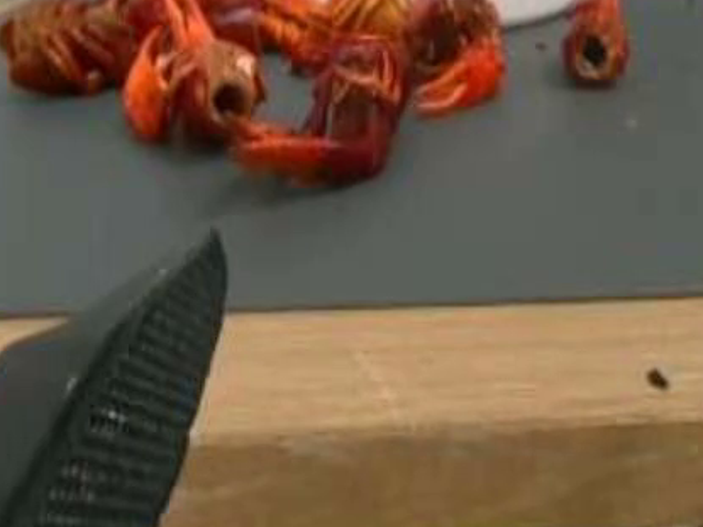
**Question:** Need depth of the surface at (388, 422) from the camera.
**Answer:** 174 millimetres

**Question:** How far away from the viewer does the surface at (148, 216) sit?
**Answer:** 264 millimetres

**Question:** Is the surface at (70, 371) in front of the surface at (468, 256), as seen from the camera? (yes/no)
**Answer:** yes

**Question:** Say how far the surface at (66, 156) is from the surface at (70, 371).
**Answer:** 229 millimetres

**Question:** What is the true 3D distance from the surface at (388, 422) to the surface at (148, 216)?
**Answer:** 119 millimetres

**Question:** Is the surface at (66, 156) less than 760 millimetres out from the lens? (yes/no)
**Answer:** yes

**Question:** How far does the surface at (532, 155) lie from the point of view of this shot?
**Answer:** 286 millimetres

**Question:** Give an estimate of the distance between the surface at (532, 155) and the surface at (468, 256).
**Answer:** 72 millimetres

